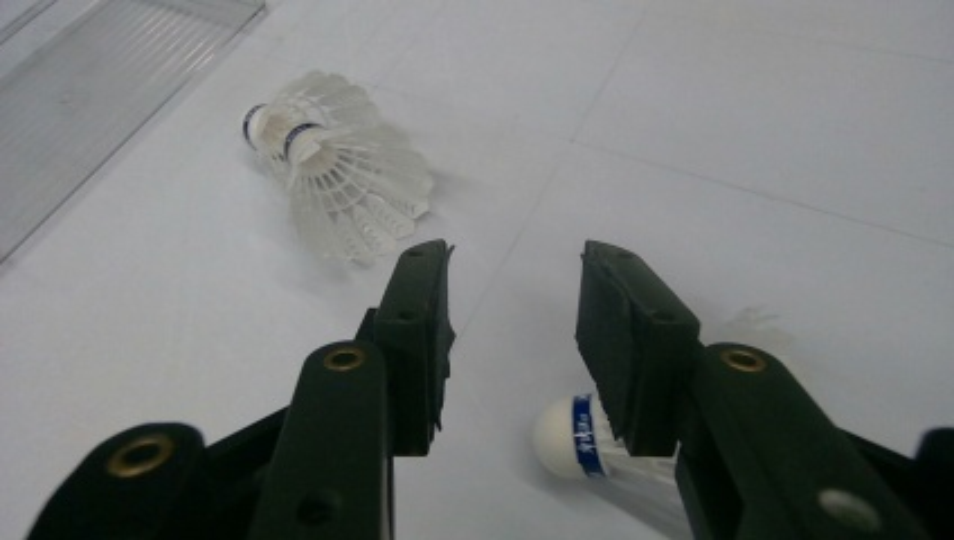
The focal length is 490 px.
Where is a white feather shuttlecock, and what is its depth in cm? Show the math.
Position in the image: (349, 169)
Edges: (290, 200), (395, 130)
Span in the image = sqrt((395 - 290)**2 + (200 - 130)**2) = 126 px
Real span ~ 6.6 cm
Depth = focal length * real span / span in the image = 490 * 6.6 / 126 = 25.7 cm
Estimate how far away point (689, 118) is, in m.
0.235
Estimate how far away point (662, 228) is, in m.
0.208
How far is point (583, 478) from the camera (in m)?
0.167
